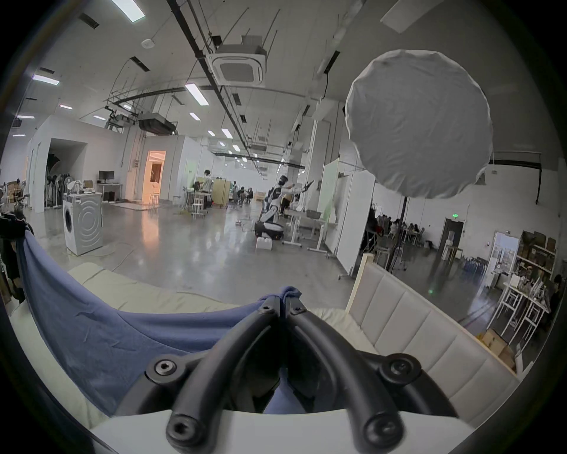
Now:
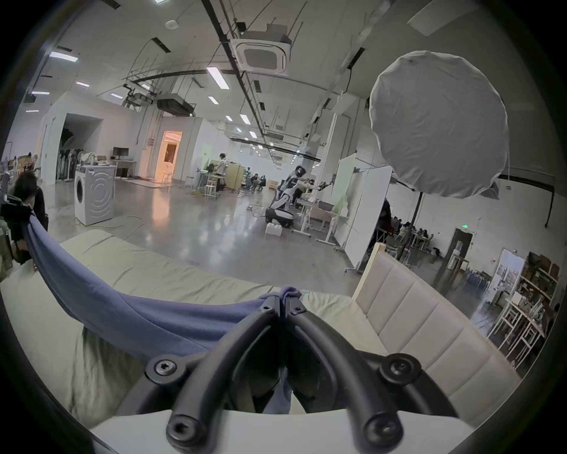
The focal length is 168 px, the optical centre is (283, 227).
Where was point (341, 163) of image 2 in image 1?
[326, 168]
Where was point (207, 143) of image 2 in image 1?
[192, 160]
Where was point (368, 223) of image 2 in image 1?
[357, 226]
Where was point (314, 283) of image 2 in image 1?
[309, 293]
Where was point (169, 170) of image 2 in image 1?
[155, 190]
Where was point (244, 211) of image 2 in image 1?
[234, 227]
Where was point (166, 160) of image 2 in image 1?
[152, 180]
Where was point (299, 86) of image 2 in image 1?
[277, 95]
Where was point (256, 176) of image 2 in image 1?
[242, 189]
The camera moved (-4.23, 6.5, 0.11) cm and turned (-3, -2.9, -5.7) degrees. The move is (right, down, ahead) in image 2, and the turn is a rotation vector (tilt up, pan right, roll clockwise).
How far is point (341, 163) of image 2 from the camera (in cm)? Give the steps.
Match in image 1: (326, 168)
Lens distortion: too large to triangulate
Depth by eye: about 405.9 cm
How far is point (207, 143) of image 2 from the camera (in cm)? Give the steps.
Match in image 1: (192, 160)
Lens distortion: too large to triangulate
Depth by eye: about 618.1 cm
